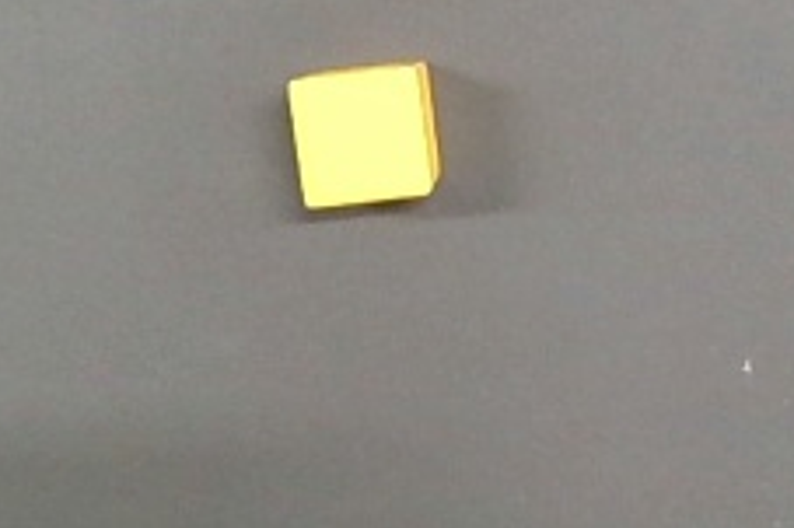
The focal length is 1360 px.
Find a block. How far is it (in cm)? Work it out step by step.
Location: (369, 145)
Opposite edges: (295, 146), (437, 125)
Size in pixels = √((437 - 295)² + (146 - 125)²) = 144 px
Physical size ≈ 5.5 cm
Distance from the camera = focal length × physical size / size in pixels = 1360 × 5.5 / 144 = 51.9 cm
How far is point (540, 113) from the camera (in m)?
0.56
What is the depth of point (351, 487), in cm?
58.6
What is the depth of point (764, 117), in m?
0.56
